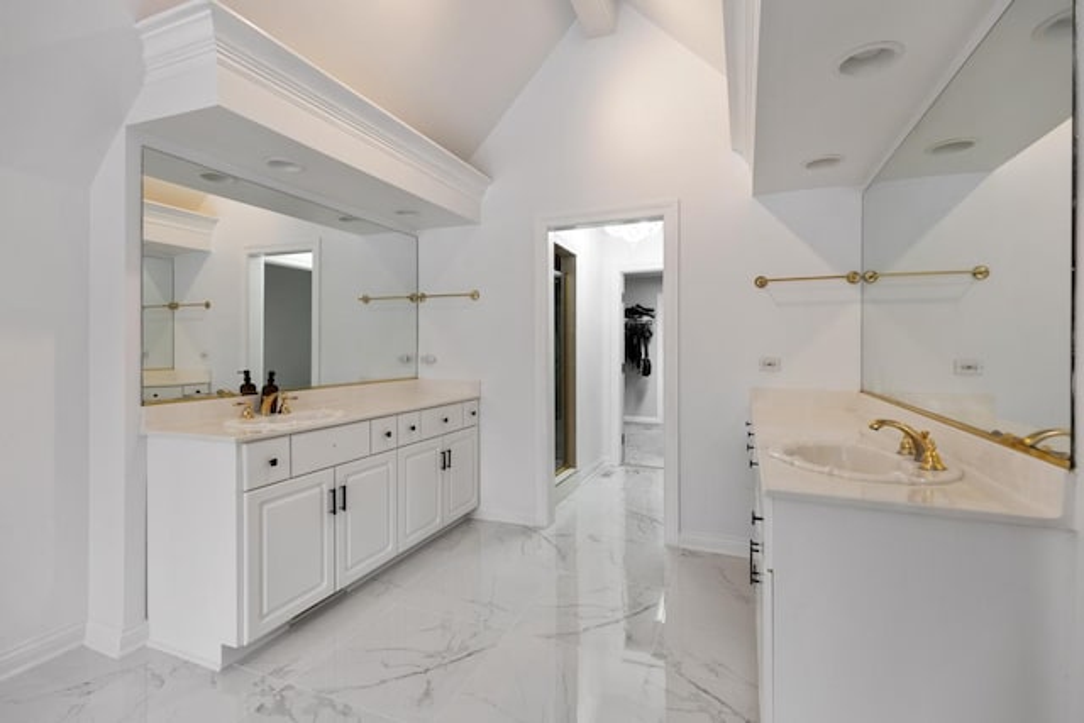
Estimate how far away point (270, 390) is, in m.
2.39
